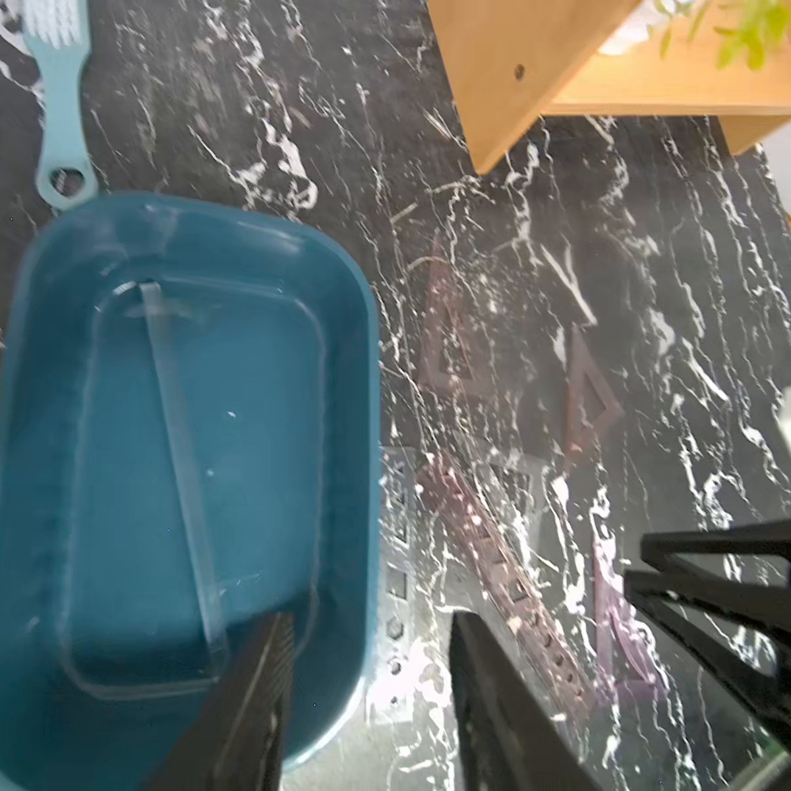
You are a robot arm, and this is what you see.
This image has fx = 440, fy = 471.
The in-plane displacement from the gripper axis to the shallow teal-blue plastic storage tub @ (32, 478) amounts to 0.159 meters to the left and 0.040 meters down.
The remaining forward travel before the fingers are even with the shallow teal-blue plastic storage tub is 0.103 meters.
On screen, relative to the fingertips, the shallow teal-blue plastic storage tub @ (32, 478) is higher.
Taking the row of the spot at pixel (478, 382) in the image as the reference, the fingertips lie below it.
